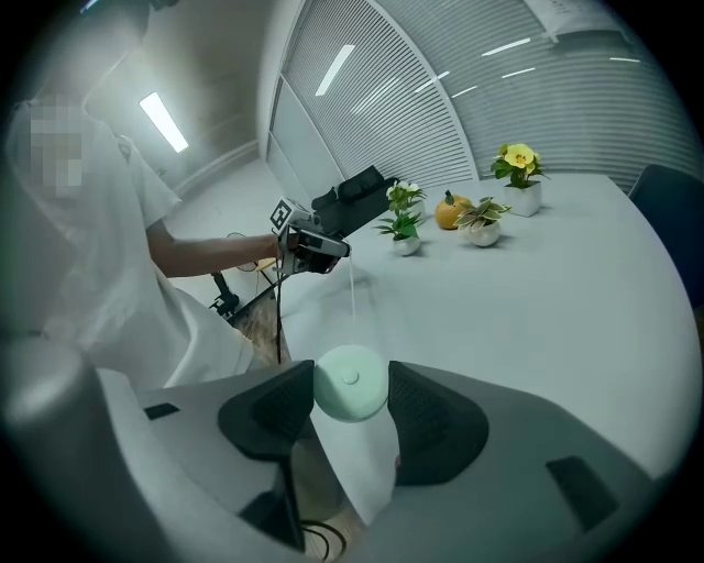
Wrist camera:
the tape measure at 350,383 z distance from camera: 0.1m
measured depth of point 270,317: 2.4m
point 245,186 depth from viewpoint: 2.8m
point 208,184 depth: 2.4m
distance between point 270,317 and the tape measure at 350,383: 2.6m
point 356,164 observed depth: 1.2m
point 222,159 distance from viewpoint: 2.2m
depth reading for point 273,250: 0.4m
